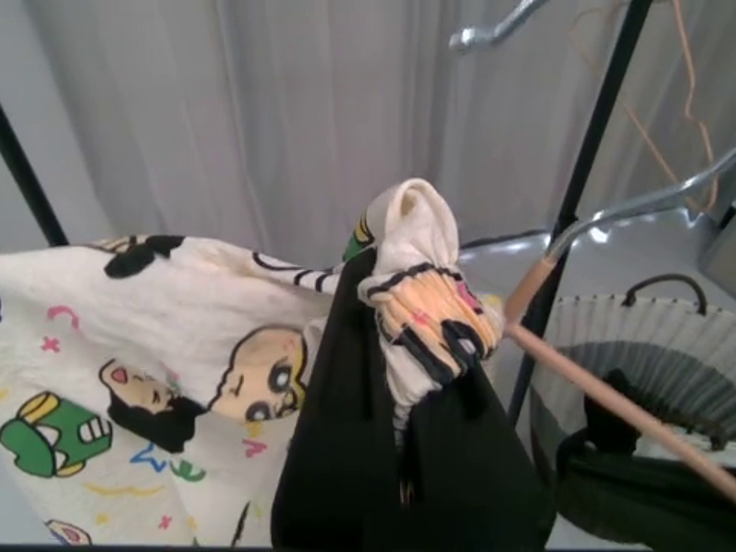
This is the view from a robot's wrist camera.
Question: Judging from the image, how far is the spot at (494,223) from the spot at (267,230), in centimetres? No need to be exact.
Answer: 82 cm

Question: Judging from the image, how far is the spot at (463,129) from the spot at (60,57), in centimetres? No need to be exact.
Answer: 106 cm

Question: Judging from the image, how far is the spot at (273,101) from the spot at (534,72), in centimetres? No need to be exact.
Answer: 76 cm

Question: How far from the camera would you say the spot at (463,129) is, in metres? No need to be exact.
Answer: 1.49 m

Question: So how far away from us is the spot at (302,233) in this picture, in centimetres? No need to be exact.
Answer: 164 cm

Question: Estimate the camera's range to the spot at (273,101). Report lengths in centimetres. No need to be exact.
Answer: 131 cm

